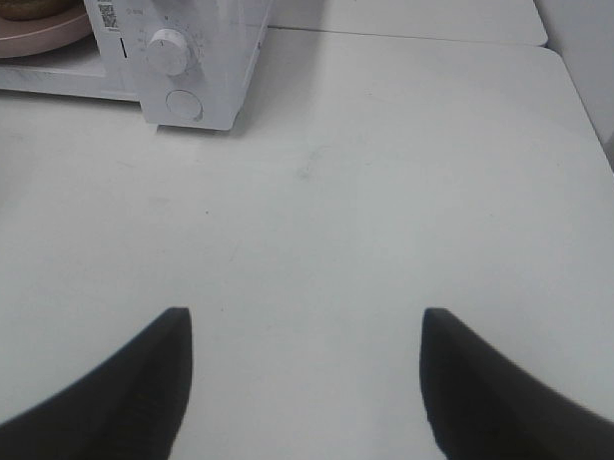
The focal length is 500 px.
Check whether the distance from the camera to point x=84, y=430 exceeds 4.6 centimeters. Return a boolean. true
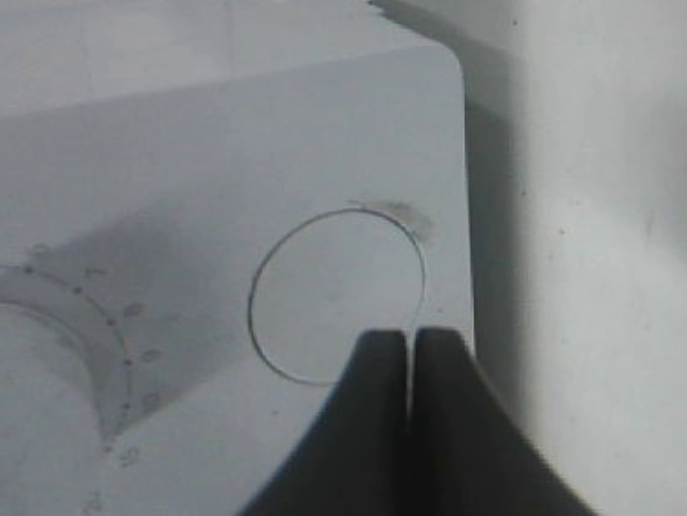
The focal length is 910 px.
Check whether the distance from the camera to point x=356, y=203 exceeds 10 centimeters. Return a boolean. true
